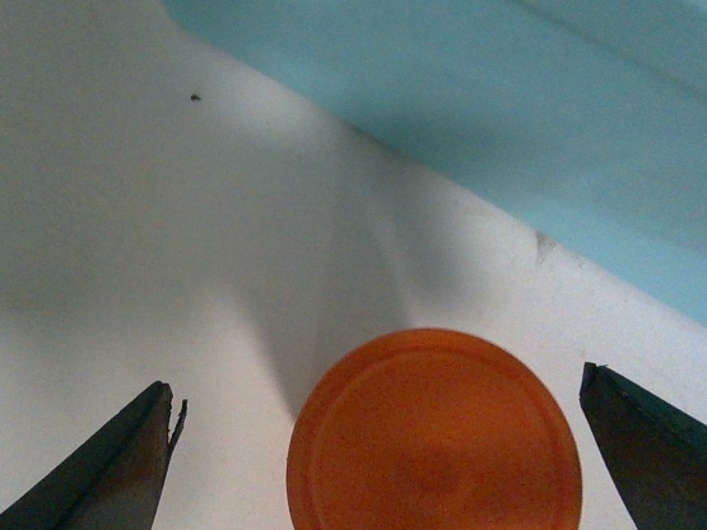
1. how much left or right till im lined up with the orange cylinder at (435, 451)
1.2 centimeters right
2. Say the depth of the orange cylinder at (435, 451).
8.3 centimeters
